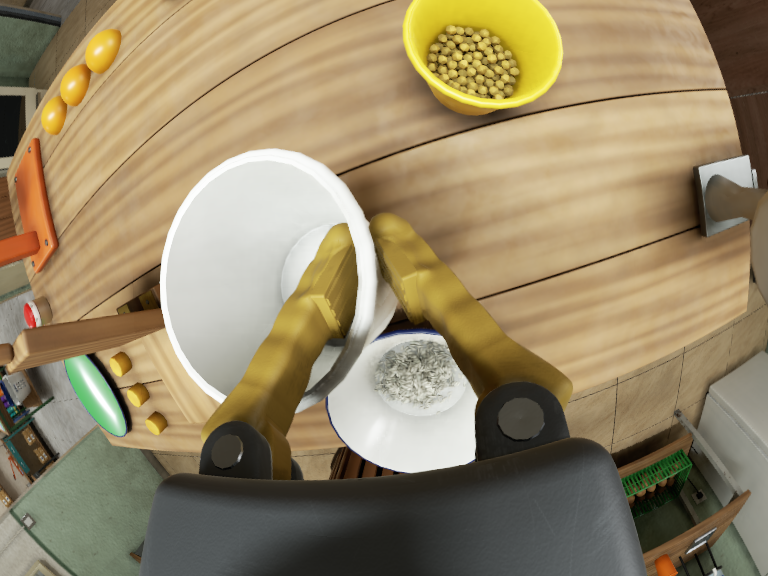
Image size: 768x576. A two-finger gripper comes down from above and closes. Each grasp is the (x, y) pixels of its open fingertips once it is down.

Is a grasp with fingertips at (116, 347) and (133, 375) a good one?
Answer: Yes

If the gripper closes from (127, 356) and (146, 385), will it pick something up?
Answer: No

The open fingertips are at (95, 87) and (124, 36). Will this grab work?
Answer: No

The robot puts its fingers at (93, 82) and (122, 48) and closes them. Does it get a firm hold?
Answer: No

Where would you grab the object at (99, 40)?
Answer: [[92, 76], [121, 27]]

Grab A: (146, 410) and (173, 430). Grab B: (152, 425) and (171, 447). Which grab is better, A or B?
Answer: A

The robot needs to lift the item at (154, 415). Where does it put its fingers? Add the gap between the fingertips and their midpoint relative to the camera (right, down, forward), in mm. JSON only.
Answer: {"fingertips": [[149, 408], [169, 431]], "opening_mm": 54, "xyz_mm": [-391, 230, 426]}

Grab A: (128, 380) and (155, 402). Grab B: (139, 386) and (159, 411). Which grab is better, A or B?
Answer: A

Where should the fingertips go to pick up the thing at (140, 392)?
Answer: [[132, 379], [151, 404]]

